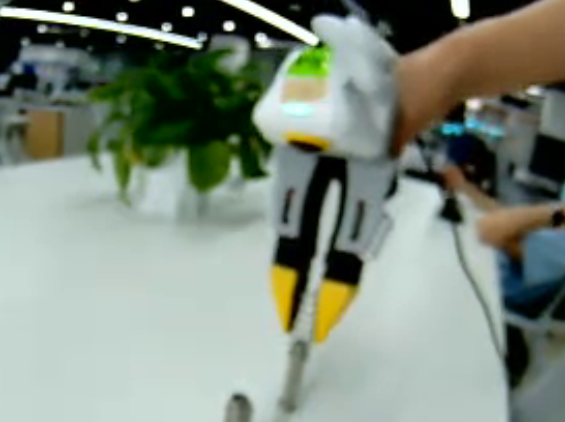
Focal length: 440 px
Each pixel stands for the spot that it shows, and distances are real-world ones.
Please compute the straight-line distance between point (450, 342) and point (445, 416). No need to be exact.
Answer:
Around 15cm
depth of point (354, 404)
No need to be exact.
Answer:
Around 32cm
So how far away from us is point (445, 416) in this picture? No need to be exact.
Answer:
Around 32cm
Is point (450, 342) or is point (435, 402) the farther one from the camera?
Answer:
Point (450, 342)
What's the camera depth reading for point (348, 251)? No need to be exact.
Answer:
Around 28cm
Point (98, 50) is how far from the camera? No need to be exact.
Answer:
Around 565cm
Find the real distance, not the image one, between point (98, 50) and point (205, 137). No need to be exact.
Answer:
Around 599cm
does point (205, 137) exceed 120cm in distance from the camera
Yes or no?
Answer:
No
